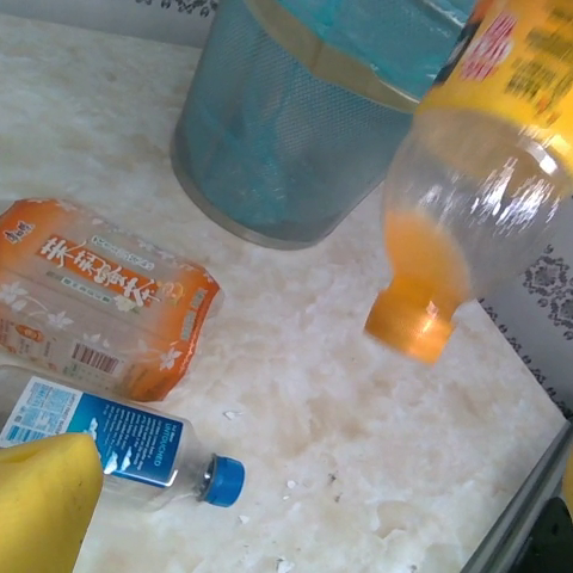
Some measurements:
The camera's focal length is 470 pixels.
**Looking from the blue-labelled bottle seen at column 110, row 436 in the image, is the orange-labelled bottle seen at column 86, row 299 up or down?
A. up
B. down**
A. up

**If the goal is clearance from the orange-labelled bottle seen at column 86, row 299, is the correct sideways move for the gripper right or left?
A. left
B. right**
B. right

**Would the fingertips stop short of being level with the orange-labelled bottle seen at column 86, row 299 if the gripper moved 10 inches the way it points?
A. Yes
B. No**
B. No

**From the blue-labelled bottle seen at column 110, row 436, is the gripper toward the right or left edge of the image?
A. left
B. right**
B. right

